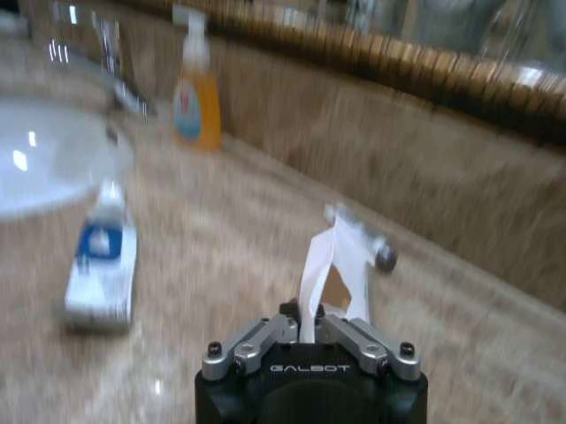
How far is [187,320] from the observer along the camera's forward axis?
0.788 ft

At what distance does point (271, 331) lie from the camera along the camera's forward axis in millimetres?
150

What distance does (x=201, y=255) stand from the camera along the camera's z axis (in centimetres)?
30.4

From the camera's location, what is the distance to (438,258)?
382 millimetres

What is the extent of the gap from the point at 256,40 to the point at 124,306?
1.282 feet

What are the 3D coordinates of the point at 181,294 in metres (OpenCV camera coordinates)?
(-0.093, 0.052, 0.259)

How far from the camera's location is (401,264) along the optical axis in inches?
14.12

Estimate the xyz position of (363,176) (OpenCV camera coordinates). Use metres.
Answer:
(0.115, -0.047, 0.426)

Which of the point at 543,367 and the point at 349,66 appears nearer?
the point at 543,367

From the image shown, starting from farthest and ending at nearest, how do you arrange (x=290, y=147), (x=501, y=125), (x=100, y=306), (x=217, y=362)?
(x=290, y=147), (x=501, y=125), (x=100, y=306), (x=217, y=362)

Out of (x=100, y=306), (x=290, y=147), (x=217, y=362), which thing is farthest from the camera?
(x=290, y=147)

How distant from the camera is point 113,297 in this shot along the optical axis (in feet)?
0.749

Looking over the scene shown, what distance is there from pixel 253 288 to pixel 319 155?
0.233 metres

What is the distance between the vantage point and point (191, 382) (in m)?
0.202

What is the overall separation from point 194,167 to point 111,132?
0.182 metres

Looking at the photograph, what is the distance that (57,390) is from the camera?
0.598 feet

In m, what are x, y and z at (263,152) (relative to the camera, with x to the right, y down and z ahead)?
(-0.038, -0.088, 0.514)

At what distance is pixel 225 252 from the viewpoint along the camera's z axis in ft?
1.037

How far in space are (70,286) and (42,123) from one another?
1.366 ft

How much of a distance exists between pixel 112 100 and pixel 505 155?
69.4cm

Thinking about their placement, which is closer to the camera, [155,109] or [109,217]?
[109,217]

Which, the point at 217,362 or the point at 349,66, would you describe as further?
the point at 349,66

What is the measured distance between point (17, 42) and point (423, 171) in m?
1.108
